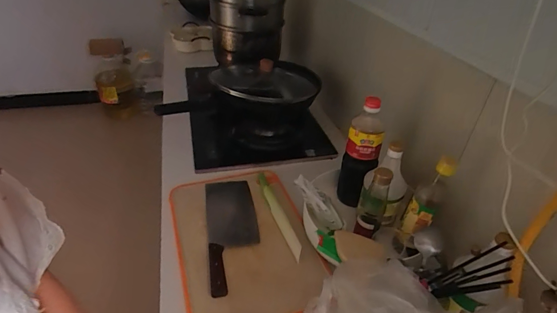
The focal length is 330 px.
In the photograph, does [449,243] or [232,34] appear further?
[232,34]

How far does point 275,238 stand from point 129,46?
1595 millimetres

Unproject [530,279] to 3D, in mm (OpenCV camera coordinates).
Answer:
(409, 199, 540)

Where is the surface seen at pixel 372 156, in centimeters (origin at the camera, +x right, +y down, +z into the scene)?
(20.5, 0.0, 72.8)

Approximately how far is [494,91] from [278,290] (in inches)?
20.73

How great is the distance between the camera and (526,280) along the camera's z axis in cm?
54.2

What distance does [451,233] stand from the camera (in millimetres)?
683

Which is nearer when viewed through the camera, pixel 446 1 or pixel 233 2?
pixel 446 1

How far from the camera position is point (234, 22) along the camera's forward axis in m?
1.062

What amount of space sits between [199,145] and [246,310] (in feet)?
1.690

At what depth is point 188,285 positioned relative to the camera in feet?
2.080

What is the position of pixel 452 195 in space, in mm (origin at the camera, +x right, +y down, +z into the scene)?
(359, 81, 689)

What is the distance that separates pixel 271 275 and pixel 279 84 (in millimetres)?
533

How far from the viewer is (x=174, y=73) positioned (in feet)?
4.721

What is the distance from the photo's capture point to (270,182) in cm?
85.4

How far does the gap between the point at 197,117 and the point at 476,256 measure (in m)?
0.752

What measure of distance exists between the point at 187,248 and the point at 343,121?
830mm

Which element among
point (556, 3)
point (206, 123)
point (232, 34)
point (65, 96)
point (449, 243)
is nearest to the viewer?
point (556, 3)

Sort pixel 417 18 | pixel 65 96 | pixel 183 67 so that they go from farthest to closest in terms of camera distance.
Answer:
pixel 65 96 → pixel 183 67 → pixel 417 18

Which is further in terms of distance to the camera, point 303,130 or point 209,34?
point 209,34

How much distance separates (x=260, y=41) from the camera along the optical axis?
111.2cm

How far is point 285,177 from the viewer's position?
964mm

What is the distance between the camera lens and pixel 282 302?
0.614 m
